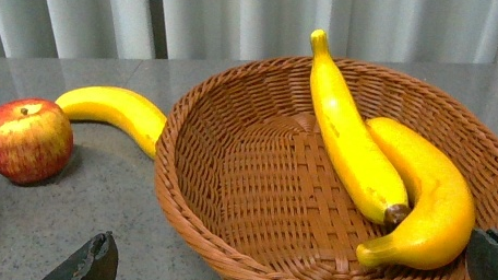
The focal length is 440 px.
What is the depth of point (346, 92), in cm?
38.4
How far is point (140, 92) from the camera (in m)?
0.56
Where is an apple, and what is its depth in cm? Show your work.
Location: (26, 132)
Opposite edges: (18, 100), (38, 181)
Apparent size = √((38 - 18)² + (181 - 100)²) = 83 px
Actual size ≈ 7.2 cm
Distance = focal length × actual size / apparent size = 440 × 7.2 / 83 = 38.2 cm
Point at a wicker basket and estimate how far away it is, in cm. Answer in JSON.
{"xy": [249, 188], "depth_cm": 35.3}
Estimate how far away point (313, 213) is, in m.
0.33
